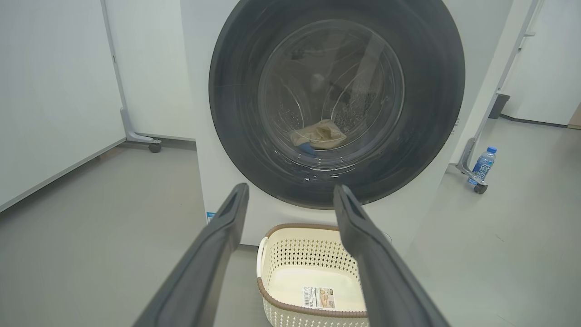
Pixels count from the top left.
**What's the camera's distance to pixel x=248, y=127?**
The estimated depth of pixel x=248, y=127 from the camera is 47.6 cm.

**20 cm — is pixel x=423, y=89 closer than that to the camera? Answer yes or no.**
No

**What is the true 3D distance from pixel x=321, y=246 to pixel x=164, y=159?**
Measured point to point, pixel x=321, y=246 and pixel x=164, y=159 are 92.6 cm apart.

